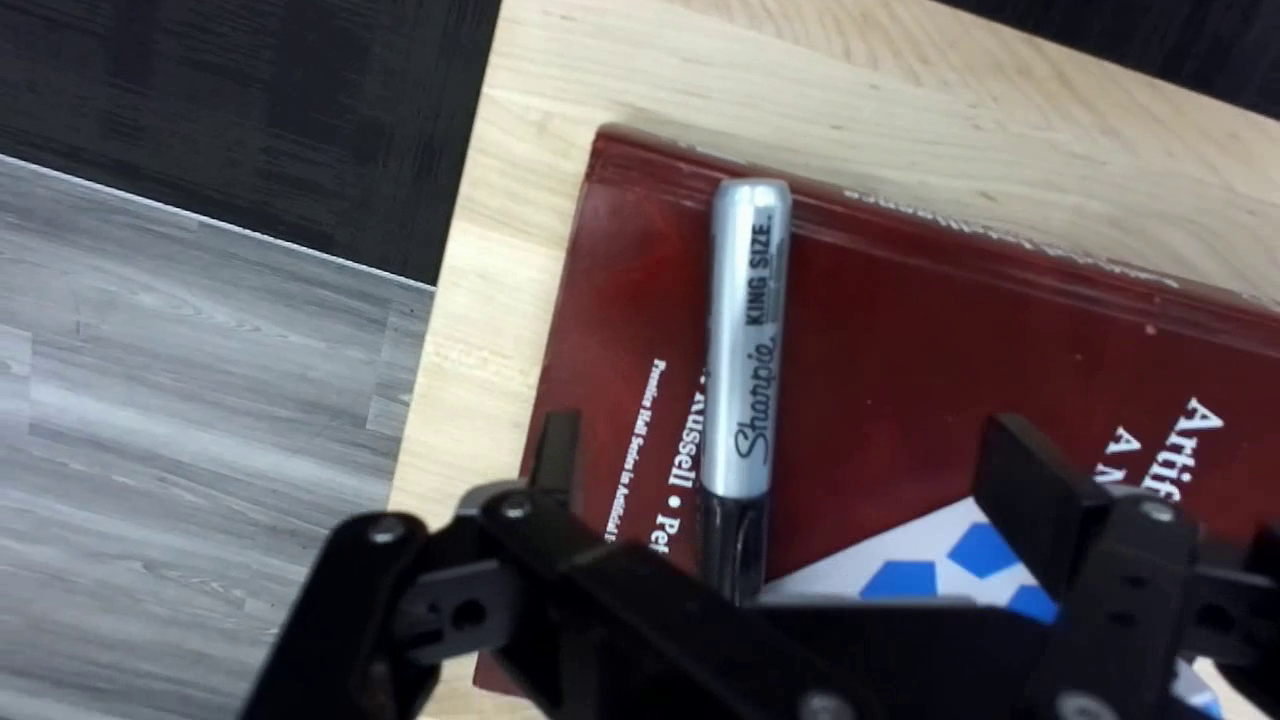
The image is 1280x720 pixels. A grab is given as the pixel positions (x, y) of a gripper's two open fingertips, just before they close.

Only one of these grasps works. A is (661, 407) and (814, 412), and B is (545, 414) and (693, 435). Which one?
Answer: A

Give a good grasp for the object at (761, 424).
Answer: [[666, 377], [812, 380]]

